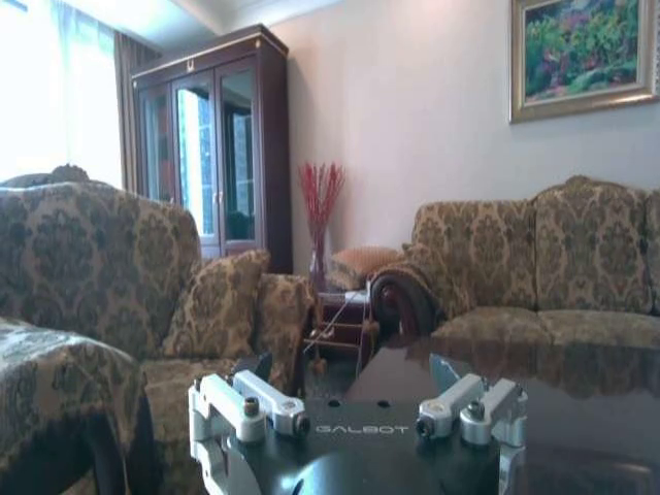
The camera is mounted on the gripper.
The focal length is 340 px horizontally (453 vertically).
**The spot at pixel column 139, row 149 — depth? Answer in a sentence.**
I'd estimate 3.35 m.

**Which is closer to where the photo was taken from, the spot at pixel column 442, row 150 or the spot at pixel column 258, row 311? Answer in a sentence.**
The spot at pixel column 258, row 311 is the nearer one.

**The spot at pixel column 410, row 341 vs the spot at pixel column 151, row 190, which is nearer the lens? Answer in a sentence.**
The closer one is the spot at pixel column 410, row 341.

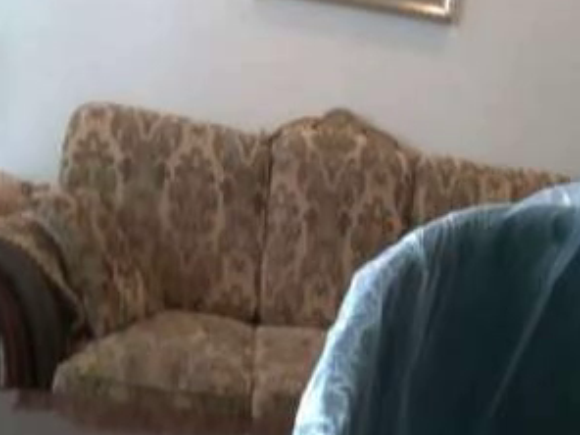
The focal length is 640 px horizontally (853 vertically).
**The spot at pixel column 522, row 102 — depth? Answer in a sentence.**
I'd estimate 2.63 m.

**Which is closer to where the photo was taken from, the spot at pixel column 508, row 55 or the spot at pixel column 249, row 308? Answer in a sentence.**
The spot at pixel column 249, row 308 is the nearer one.

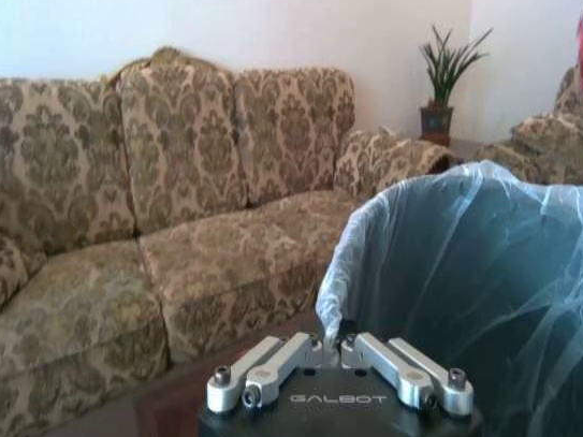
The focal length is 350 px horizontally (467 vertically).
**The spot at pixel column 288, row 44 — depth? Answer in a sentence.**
I'd estimate 2.15 m.

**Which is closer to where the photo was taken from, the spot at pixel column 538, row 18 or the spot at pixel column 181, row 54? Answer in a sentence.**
The spot at pixel column 181, row 54 is the nearer one.

